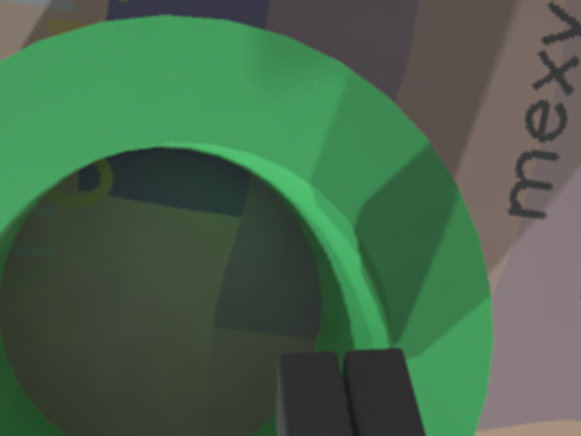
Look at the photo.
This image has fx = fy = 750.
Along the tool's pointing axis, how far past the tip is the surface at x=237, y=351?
4.4 cm
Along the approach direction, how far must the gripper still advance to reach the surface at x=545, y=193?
7.1 cm
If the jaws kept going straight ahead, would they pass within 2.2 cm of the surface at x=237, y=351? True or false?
false
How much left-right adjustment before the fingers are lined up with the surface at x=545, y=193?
6.3 cm to the right
